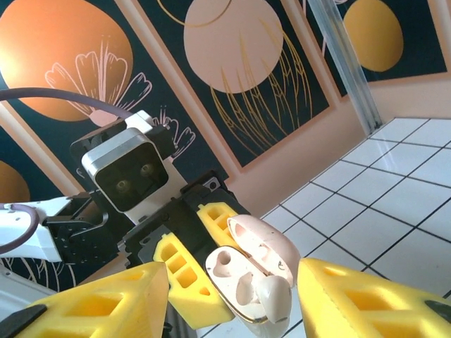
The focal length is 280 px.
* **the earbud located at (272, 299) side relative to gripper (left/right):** right
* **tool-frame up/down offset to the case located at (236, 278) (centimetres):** down: 4
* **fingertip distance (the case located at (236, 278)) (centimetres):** 5
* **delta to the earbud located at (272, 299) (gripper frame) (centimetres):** right: 2 / down: 3 / forward: 2
